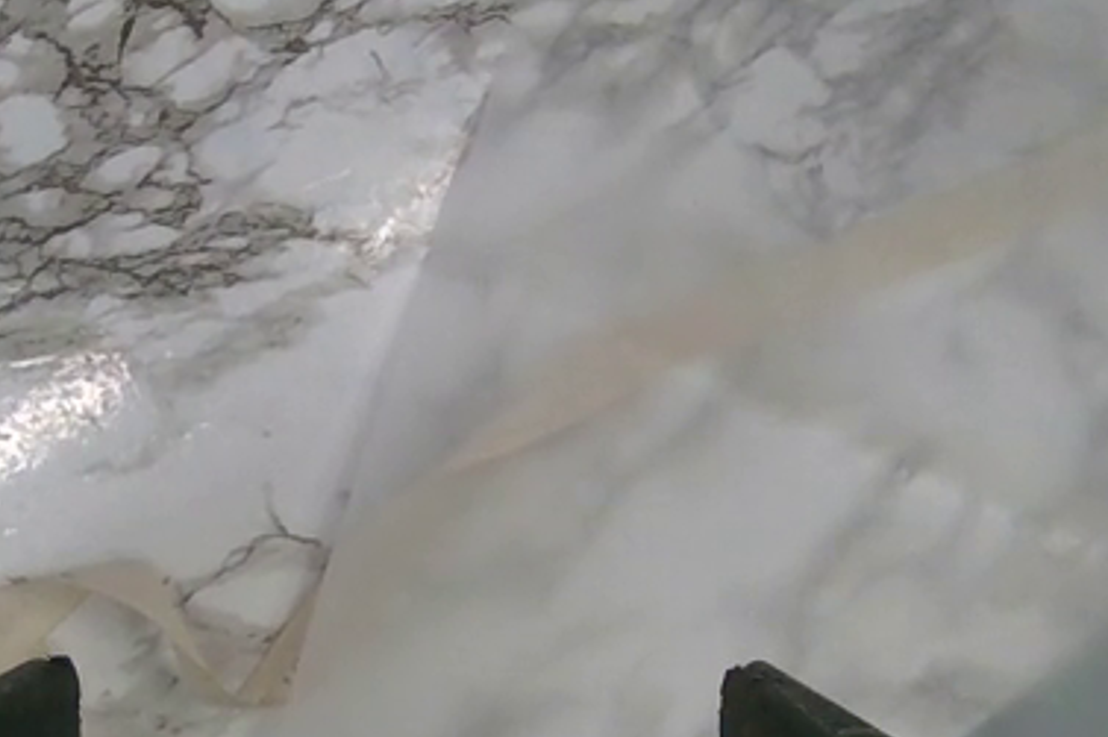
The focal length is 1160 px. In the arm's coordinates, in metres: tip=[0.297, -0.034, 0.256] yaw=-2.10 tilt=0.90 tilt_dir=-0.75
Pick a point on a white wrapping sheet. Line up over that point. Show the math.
White wrapping sheet: pixel (894, 292)
Going straight down, the gripper lands at: (229, 599)
Gap right in the picture ≈ 0.252 m
Gap up in the picture ≈ 0.115 m
Picture right, in the arm's axes = (cos(yaw), sin(yaw)) = (cos(-2.10), sin(-2.10)) = (-0.505, -0.863)
Picture up, in the arm's axes = (-sin(yaw), cos(yaw)) = (0.863, -0.505)
Move = gap right × picture right + gap up × picture up = 0.252 × (-0.505, -0.863) + 0.115 × (0.863, -0.505) = (-0.028, -0.276) m
Goal = tip + move = (0.297, -0.034) + (-0.028, -0.276) = (0.269, -0.310) m
Length of the move = √((-0.028)² + (-0.276)²) = 0.277 m
Lined up before moving (within 0.02 m)? 0.277 ≥ 0.02, so no
